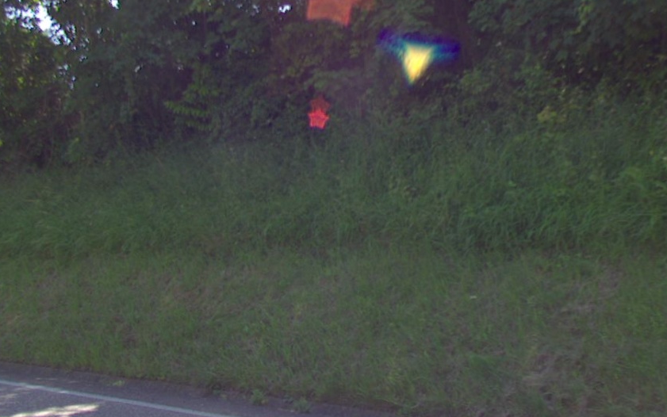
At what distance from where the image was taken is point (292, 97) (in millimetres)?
12950

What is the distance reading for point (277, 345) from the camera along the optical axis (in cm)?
853

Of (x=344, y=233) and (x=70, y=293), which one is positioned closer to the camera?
(x=344, y=233)

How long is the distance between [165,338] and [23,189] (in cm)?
785

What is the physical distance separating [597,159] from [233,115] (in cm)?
686

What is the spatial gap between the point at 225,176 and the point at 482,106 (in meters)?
4.13

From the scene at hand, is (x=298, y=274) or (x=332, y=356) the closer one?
(x=332, y=356)

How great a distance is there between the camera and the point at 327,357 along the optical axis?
26.5ft

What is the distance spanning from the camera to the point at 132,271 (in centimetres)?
1128

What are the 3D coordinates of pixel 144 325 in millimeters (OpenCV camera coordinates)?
(-2433, 1460, 10008)

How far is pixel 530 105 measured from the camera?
34.3 feet

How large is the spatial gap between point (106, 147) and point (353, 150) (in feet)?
19.4

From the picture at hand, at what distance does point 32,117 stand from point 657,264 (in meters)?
13.9

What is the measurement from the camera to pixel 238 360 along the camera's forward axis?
865 centimetres

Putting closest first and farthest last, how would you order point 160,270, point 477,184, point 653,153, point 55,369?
1. point 653,153
2. point 477,184
3. point 55,369
4. point 160,270

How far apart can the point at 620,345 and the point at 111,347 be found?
611 centimetres

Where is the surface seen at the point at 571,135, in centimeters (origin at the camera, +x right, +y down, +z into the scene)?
(267, -79, 911)

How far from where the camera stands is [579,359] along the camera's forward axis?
22.2 ft

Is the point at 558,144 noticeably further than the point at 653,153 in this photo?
Yes

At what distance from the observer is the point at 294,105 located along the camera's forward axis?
13321 millimetres

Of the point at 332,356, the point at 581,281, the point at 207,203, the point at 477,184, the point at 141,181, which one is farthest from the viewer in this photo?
the point at 141,181

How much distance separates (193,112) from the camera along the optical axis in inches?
554

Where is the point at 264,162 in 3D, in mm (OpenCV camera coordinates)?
(-1071, -689, 12169)
